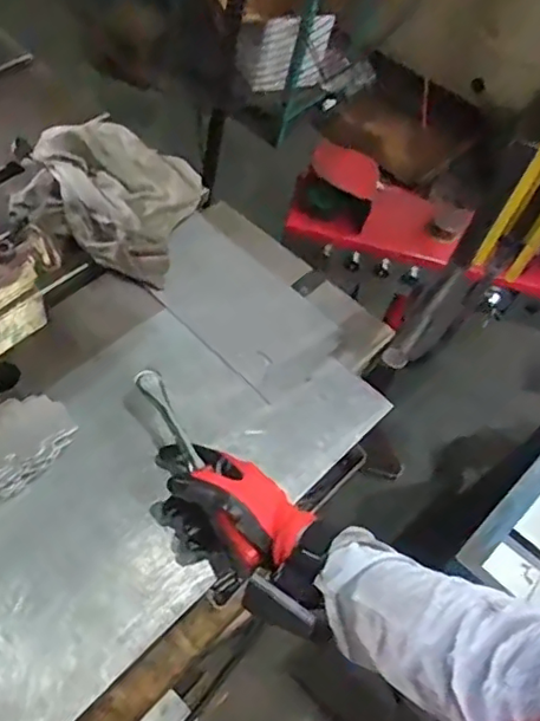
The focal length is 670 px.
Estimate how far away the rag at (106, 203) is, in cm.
80.6
